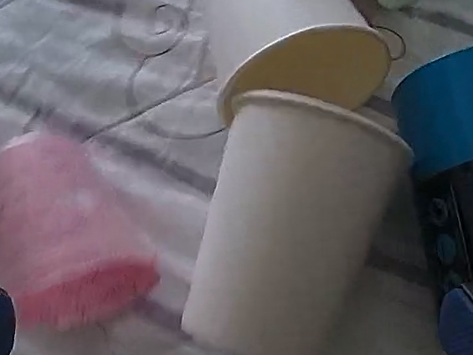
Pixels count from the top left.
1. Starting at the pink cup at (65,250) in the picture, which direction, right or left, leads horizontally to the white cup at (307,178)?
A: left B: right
B
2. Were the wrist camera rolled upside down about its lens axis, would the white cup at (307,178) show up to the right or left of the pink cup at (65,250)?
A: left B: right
A
